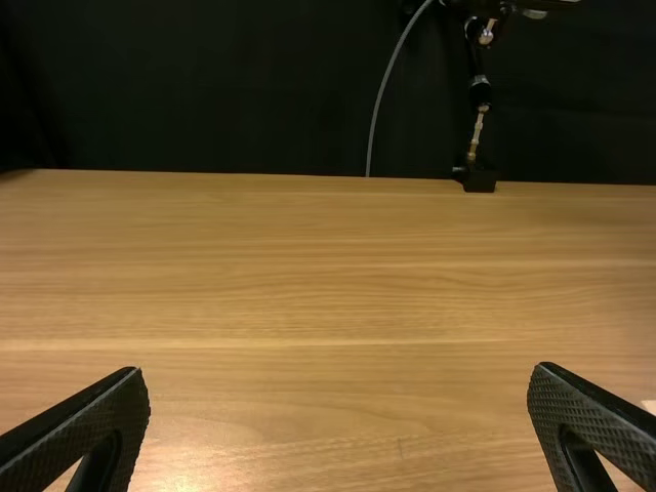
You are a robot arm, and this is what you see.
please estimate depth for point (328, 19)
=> ~22.4 inches
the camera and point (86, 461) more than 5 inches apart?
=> no
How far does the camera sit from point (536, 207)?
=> ~21.9 inches
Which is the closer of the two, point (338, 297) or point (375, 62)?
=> point (338, 297)
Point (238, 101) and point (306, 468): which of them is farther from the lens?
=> point (238, 101)
